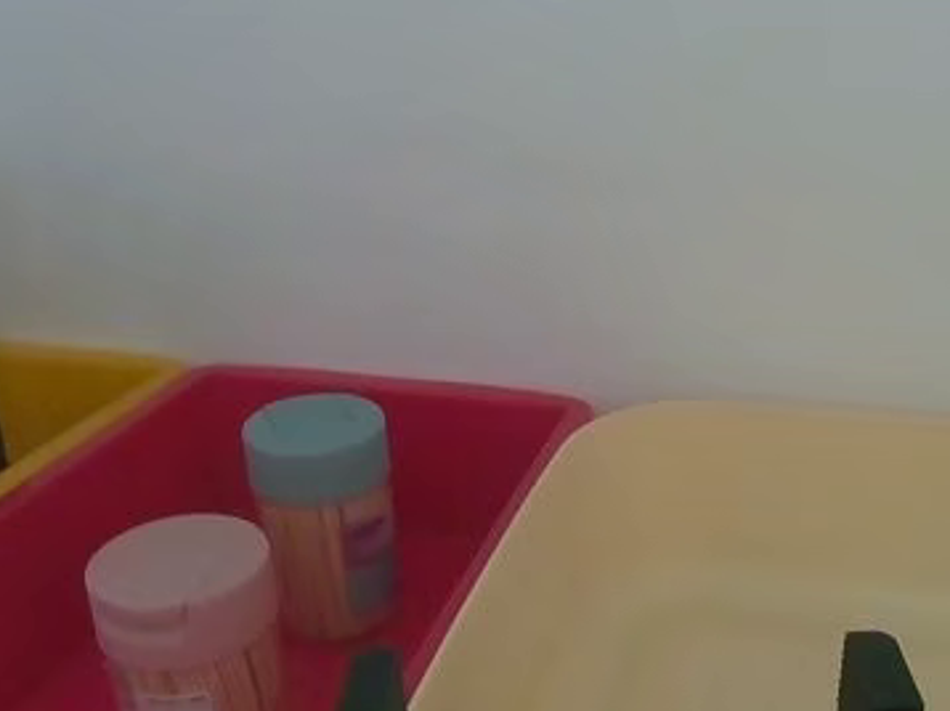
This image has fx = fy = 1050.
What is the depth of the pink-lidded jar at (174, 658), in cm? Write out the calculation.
True size ≈ 4.3 cm
Edge pixels: (112, 672), (276, 637)
Apparent size = sqrt((276 - 112)^2 + (672 - 637)^2) = 168 px
Depth = focal length * true size / apparent size = 1050 * 4.3 / 168 = 26.9 cm
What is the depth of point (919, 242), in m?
0.356
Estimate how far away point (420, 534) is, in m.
0.433
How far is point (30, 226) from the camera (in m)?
0.450
